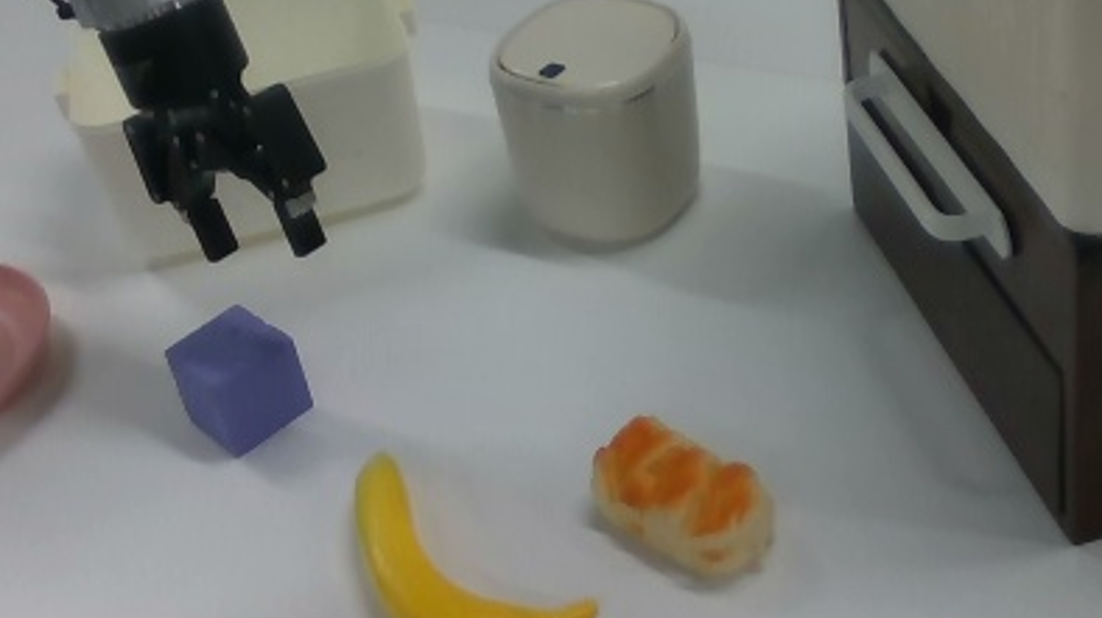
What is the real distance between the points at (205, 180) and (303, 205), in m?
0.098
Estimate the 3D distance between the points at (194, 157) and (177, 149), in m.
0.013
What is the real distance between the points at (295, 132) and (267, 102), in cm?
2.5
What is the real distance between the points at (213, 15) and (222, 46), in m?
0.019
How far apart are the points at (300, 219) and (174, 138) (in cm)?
9.4
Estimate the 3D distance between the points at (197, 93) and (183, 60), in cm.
2.5
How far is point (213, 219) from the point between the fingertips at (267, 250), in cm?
4.9
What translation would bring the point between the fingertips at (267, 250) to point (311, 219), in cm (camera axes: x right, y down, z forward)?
3.6, -2.1, -4.2
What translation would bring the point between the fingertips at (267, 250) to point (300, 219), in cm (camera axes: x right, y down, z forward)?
3.0, -2.1, -4.8
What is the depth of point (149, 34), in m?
0.980
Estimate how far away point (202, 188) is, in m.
1.080
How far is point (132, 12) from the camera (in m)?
0.983
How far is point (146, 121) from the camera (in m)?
1.066
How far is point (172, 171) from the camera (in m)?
1.051
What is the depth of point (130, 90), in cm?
100.1
